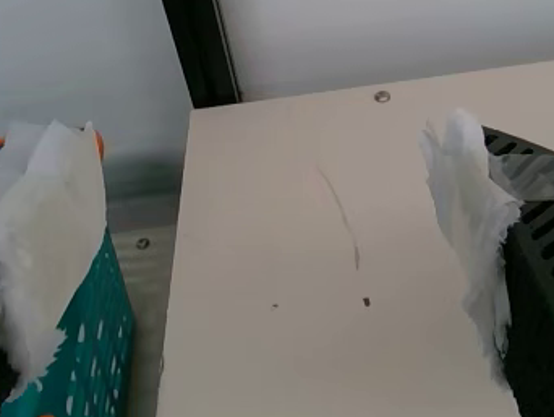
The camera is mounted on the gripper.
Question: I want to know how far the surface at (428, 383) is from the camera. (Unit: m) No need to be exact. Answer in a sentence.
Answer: The range from the camera to the surface at (428, 383) is 0.37 metres.

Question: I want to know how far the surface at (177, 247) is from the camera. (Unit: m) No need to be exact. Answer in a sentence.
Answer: The range from the camera to the surface at (177, 247) is 0.46 metres.

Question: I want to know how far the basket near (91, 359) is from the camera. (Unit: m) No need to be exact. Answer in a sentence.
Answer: The range from the camera to the basket near (91, 359) is 0.45 metres.

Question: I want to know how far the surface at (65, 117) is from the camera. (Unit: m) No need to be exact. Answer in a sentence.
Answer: The range from the camera to the surface at (65, 117) is 0.65 metres.

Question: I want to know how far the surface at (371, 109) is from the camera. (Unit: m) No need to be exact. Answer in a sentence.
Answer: The range from the camera to the surface at (371, 109) is 0.53 metres.

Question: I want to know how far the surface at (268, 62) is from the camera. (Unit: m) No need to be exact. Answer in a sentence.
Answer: The range from the camera to the surface at (268, 62) is 0.60 metres.

